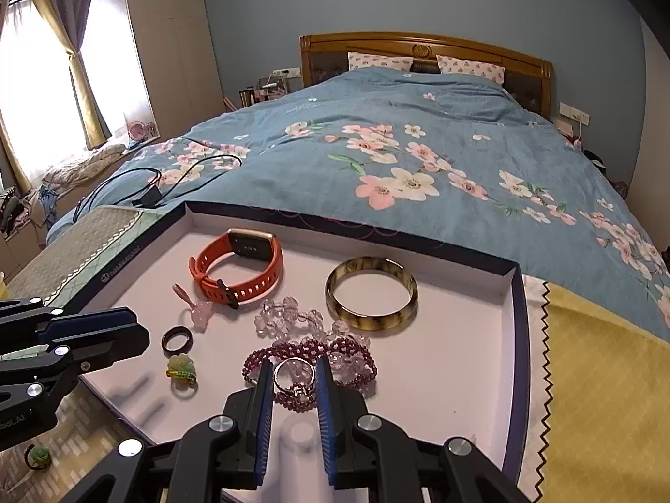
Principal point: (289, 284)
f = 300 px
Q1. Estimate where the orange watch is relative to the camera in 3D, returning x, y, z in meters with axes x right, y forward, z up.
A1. (-0.035, 0.226, 0.040)

